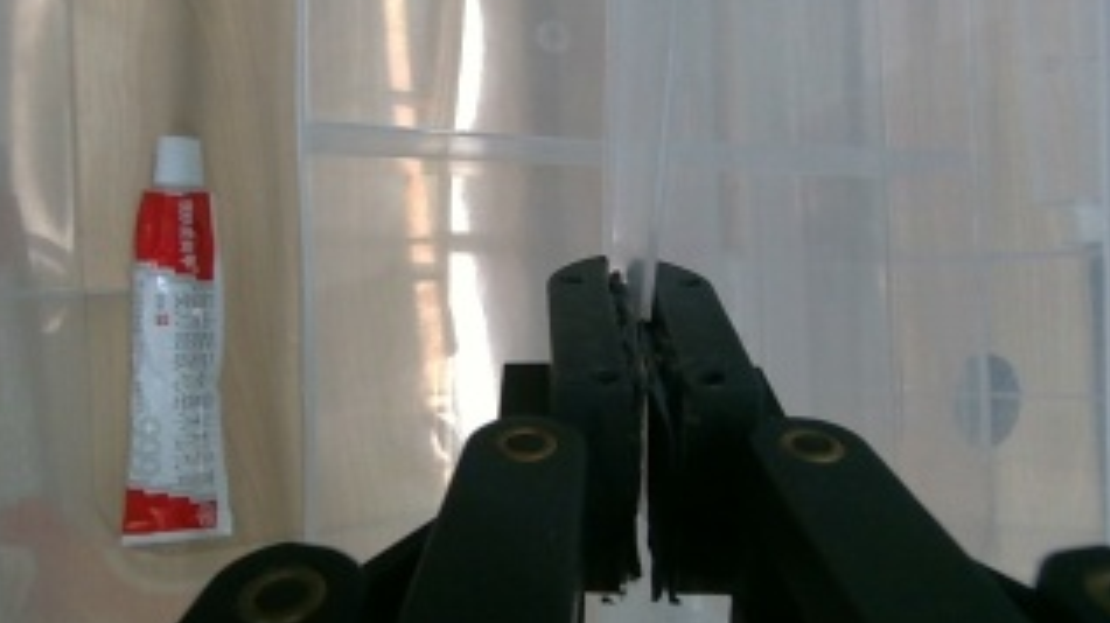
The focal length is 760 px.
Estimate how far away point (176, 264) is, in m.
0.247
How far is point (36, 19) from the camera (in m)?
0.247
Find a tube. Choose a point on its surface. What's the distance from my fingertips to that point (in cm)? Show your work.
Where the fingertips would meet: pixel (615, 316), depth: about 11.2 cm
Tube: pixel (176, 341), depth: about 24.8 cm
Forward = object depth - fingertip depth = 24.8 - 11.2 = 13.6 cm
Right of the fingertips: about -13.2 cm
Down from the fingertips: about 1.6 cm
Distance = sqrt(forward^2 + right^2 + down^2) = sqrt(13.6^2 + (-13.2)^2 + 1.6^2) = 19.0 cm
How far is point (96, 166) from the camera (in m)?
0.253
